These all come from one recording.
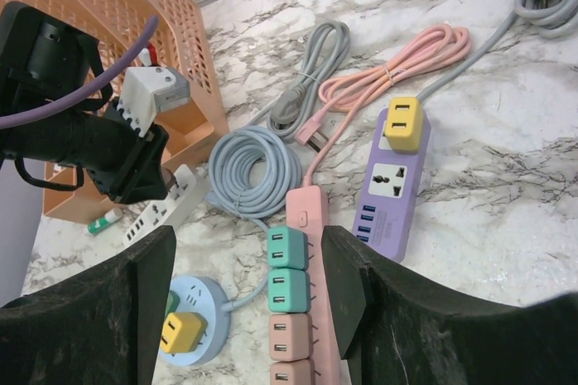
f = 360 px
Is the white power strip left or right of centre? left
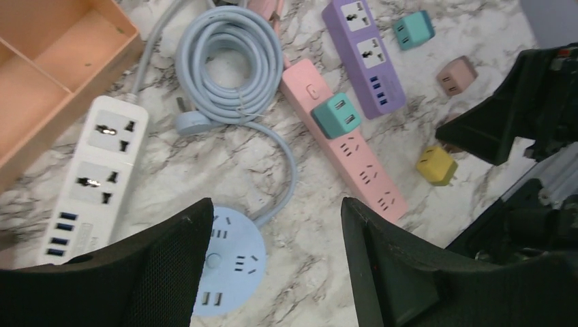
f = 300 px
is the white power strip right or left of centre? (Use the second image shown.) left
